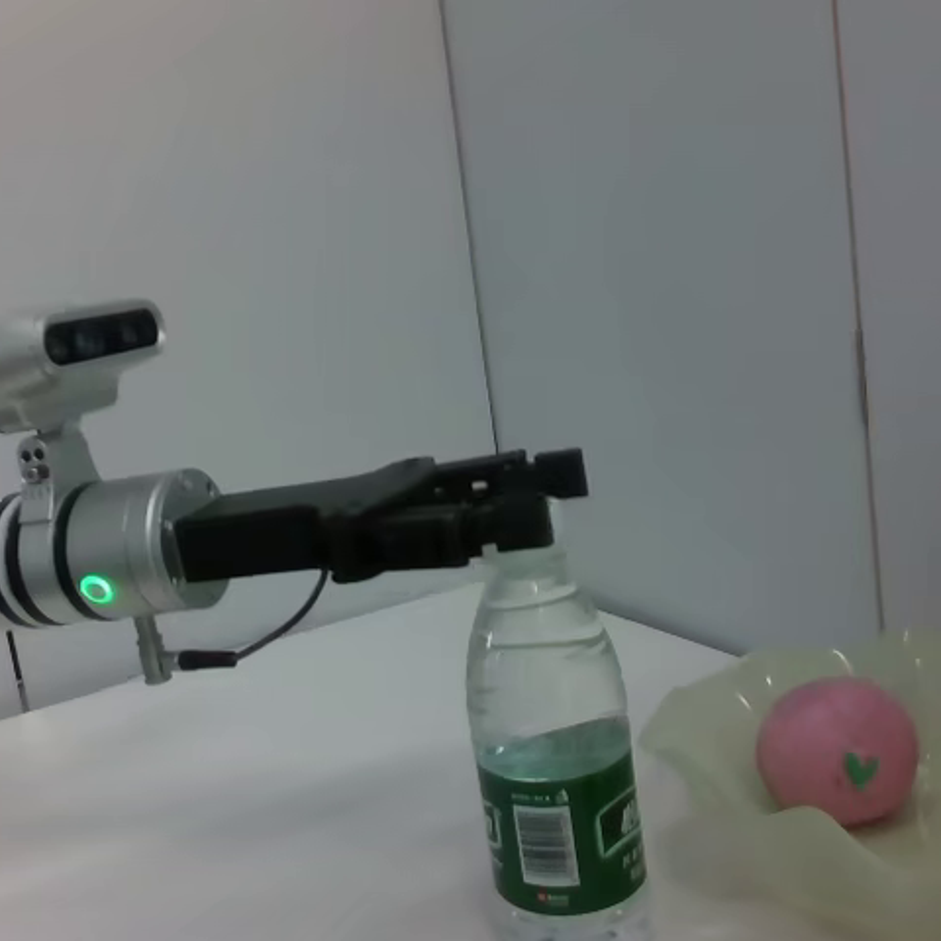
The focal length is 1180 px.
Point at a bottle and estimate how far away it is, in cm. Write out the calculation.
Pixel: (545, 696)
Edges: (476, 758), (630, 737)
Apparent size = sqrt((630 - 476)**2 + (758 - 737)**2) = 155 px
Physical size ~ 5.7 cm
Depth = focal length * physical size / apparent size = 1180 * 5.7 / 155 = 43.4 cm
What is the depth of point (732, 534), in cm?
74.0
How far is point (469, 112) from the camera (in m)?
0.910
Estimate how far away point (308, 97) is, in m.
0.881
